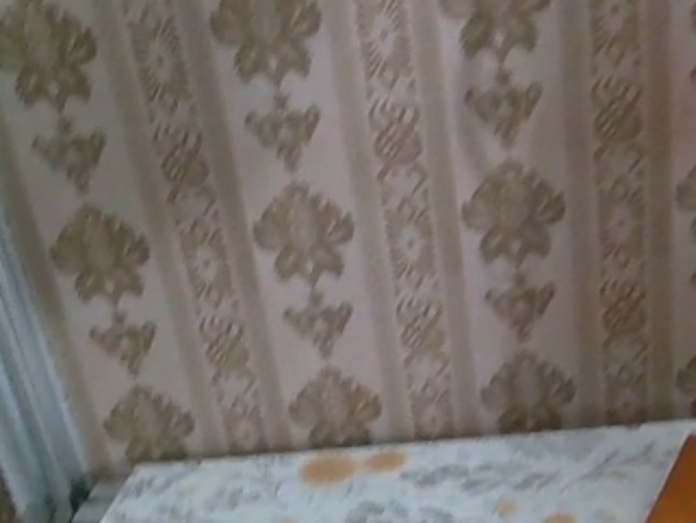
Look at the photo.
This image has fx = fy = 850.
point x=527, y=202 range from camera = 554 millimeters
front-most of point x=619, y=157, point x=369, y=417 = Point x=619, y=157
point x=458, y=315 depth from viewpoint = 588 millimeters
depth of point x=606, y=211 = 549 millimeters
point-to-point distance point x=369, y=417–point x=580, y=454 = 158 millimeters
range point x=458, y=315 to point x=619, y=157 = 152 millimeters
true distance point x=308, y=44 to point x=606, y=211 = 218 millimeters
